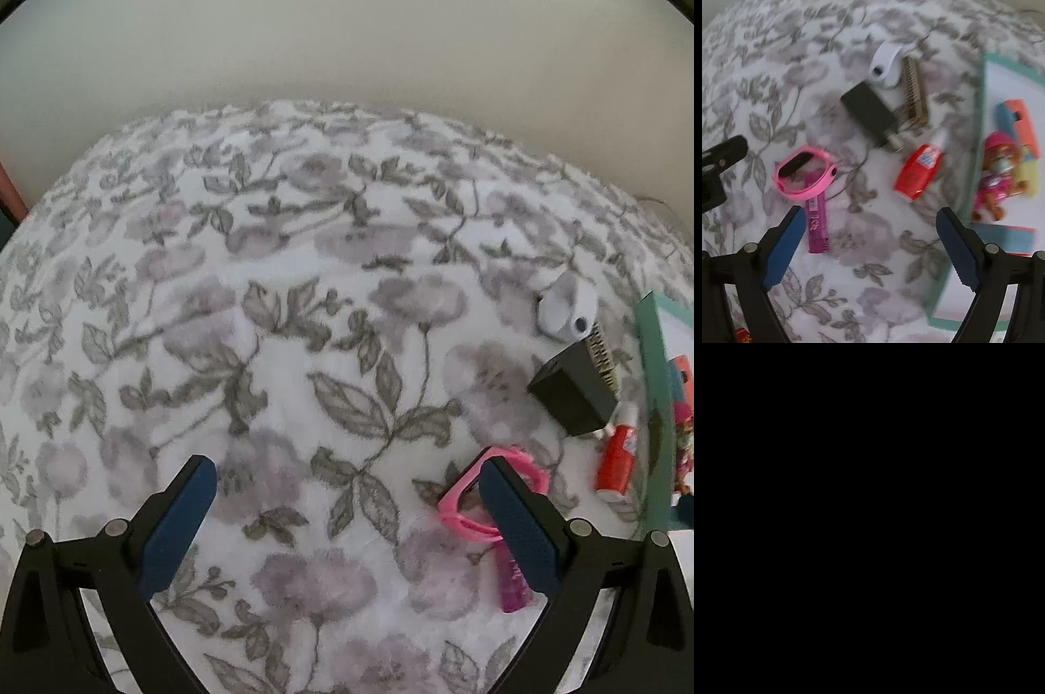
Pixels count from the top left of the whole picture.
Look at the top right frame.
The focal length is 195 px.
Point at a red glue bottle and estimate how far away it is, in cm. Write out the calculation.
Location: (918, 174)
Edge pixels: (911, 154), (937, 171)
Apparent span = sqrt((937 - 911)^2 + (171 - 154)^2) = 31 px
Actual span: about 2.8 cm
Depth = focal length * actual span / apparent span = 195 * 2.8 / 31 = 17.6 cm
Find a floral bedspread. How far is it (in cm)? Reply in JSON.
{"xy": [746, 65], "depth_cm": 26.4}
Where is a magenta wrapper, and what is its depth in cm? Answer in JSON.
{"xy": [817, 221], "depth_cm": 17.0}
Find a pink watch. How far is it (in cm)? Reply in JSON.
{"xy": [803, 174], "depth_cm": 19.5}
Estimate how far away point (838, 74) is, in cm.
22.6
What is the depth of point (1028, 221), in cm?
14.7
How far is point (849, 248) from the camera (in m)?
0.17
